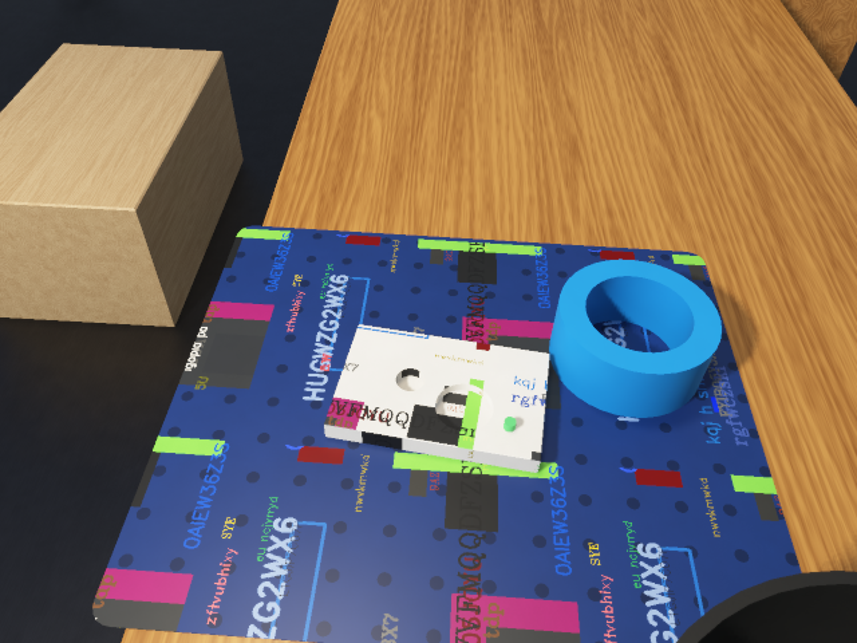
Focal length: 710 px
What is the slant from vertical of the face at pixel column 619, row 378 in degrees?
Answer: 0
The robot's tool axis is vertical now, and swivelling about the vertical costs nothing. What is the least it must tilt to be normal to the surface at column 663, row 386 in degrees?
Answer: 90
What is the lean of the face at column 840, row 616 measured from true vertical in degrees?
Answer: 1
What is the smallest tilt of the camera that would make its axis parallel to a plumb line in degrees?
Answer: 44
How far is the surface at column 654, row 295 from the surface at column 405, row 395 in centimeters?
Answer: 20
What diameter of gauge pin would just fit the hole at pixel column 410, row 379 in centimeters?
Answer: 2
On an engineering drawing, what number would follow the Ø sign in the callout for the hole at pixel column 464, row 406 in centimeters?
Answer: 4
